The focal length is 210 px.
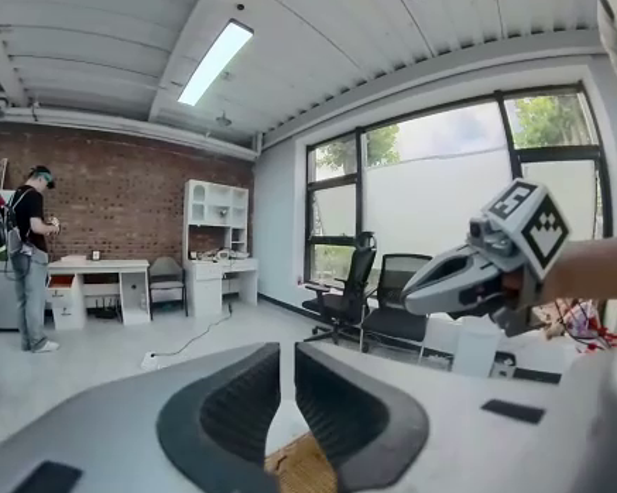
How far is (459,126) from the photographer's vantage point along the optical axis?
1.846 meters

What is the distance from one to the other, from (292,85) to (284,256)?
2.257 metres

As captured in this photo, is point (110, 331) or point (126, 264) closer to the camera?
point (110, 331)

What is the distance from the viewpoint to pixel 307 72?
6.120ft

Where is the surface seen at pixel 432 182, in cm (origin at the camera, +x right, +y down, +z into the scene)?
(133.8, -66.7, 210.0)

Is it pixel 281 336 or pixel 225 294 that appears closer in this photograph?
pixel 281 336

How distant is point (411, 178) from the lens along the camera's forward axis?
224.9cm

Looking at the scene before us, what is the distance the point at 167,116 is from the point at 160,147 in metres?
0.469

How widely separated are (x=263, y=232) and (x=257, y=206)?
0.471 meters

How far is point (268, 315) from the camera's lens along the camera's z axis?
278.1 centimetres

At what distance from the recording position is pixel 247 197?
10.902ft

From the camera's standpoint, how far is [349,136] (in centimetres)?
267.3

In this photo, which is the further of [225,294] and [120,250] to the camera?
[225,294]

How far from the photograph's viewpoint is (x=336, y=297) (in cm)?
212.6

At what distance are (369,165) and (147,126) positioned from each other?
2856 mm

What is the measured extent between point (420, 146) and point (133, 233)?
3.701 meters

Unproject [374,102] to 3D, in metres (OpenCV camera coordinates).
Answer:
(0.775, -1.604, 2.095)

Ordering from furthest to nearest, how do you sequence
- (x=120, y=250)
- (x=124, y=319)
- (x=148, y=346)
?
(x=120, y=250) > (x=124, y=319) > (x=148, y=346)

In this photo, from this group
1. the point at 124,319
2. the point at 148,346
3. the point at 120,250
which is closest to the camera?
the point at 148,346

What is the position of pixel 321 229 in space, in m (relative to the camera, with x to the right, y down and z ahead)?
(0.189, -0.247, 3.121)

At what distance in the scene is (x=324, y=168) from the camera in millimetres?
3037

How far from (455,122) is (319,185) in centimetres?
188.5

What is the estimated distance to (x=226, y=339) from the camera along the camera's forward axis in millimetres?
1994
